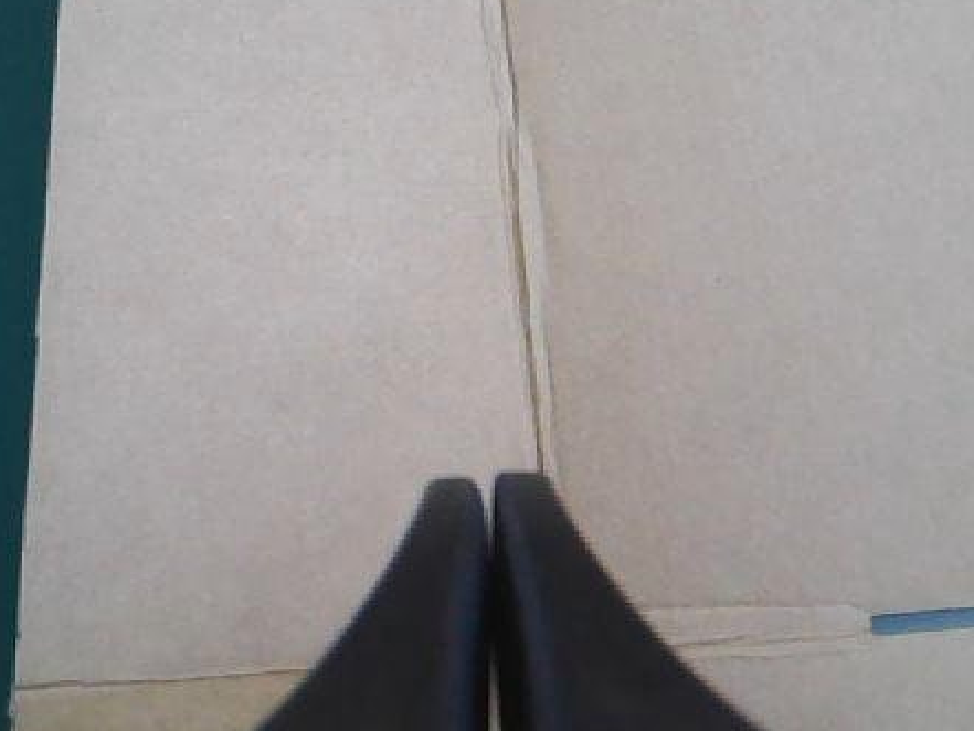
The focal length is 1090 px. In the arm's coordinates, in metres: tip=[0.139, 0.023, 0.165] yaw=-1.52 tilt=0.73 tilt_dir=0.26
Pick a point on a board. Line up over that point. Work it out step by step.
Board: at (286, 239)
Going straight down, the gripper lands at: (587, 605)
Gap right in the picture ≈ -0.069 m
Gap up in the picture ≈ 0.088 m
Picture right, in the arm's axes = (cos(yaw), sin(yaw)) = (cos(-1.52), sin(-1.52)) = (0.051, -0.999)
Picture up, in the arm's axes = (-sin(yaw), cos(yaw)) = (0.999, 0.051)
Move = gap right × picture right + gap up × picture up = -0.069 × (0.051, -0.999) + 0.088 × (0.999, 0.051) = (0.084, 0.073) m
Target = tip + move = (0.139, 0.023) + (0.084, 0.073) = (0.223, 0.096) m
Distance to move = √(0.084² + 0.073²) = 0.111 m
Lined up before the move (within 0.02 m)? 0.111 ≥ 0.02, so no
